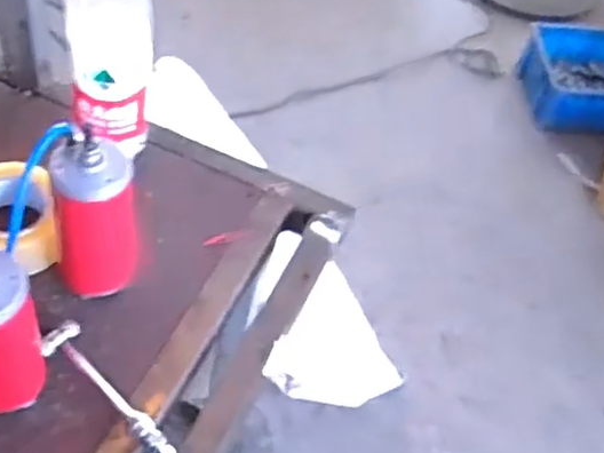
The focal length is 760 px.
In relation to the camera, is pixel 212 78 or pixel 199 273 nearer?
pixel 199 273

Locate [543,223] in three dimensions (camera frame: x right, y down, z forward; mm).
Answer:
(570, -8, 1984)

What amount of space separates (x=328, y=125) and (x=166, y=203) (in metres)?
1.405

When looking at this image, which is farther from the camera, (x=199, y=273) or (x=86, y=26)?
(x=199, y=273)

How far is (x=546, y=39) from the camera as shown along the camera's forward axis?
89.73 inches

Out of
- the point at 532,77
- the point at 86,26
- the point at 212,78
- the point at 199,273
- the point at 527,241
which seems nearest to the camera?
the point at 86,26

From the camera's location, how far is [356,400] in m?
1.610

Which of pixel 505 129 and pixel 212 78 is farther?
pixel 212 78

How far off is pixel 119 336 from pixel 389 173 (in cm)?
150.7

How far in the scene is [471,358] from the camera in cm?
171.6

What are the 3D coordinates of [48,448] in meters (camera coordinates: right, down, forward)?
(-0.231, 0.204, 0.663)

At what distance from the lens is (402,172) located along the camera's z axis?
2.184 m

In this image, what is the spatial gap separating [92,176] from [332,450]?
1.043 meters

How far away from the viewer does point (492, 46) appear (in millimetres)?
2386

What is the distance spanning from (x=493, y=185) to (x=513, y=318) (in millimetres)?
454

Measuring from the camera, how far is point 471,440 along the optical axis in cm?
162.2

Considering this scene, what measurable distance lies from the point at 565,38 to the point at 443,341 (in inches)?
39.83

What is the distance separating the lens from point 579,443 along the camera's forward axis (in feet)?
5.483

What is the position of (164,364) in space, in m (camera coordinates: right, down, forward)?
(-0.139, 0.138, 0.748)

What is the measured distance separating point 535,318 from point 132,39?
126.0 centimetres

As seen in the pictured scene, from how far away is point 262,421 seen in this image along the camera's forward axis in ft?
5.048

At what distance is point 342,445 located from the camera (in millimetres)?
1551

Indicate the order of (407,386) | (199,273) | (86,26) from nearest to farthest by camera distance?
(86,26) → (199,273) → (407,386)
